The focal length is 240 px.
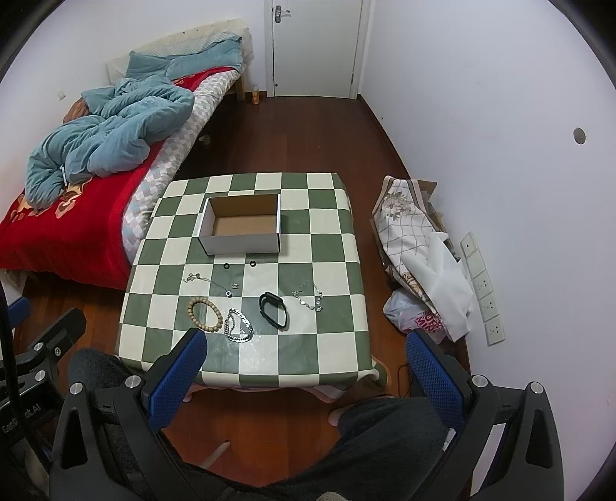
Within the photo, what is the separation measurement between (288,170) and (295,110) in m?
0.978

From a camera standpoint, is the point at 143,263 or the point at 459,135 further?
the point at 459,135

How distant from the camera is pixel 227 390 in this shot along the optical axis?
0.761m

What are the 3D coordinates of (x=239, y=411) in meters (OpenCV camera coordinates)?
(-0.245, 0.549, 0.724)

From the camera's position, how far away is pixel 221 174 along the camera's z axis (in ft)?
4.520

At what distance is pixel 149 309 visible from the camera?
1.506 ft

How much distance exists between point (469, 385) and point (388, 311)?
35.99 inches

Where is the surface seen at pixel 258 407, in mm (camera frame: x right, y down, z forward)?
(-176, 530, 739)

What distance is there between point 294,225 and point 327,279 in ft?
0.550

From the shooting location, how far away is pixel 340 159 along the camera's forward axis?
4.930 feet

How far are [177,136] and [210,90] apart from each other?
0.617 m

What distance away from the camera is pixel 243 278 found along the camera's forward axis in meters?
0.514

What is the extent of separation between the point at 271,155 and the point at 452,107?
3.829ft

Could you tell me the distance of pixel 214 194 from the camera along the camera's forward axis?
64.5cm

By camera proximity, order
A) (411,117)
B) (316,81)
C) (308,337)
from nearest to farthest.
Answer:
(308,337)
(411,117)
(316,81)

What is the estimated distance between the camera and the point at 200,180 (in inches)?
26.71

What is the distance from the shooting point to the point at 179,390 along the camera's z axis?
7.4 cm

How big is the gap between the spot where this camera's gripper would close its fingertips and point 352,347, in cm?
35.7

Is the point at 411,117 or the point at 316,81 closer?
the point at 411,117

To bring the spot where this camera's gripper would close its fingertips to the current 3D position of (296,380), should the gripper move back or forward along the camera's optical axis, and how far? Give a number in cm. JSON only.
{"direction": "forward", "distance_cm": 28.3}

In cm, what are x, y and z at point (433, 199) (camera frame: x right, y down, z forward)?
(65.2, -32.1, 106.7)

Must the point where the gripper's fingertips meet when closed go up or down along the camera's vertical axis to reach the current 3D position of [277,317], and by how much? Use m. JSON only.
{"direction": "down", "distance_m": 0.077}

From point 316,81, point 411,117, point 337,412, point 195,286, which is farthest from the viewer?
point 316,81

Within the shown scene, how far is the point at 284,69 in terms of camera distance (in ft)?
5.874

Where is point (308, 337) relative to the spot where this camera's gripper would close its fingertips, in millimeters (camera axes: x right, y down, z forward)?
(3, 113, 328)

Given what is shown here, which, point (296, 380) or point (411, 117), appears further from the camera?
point (411, 117)

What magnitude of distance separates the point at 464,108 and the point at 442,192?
0.441m
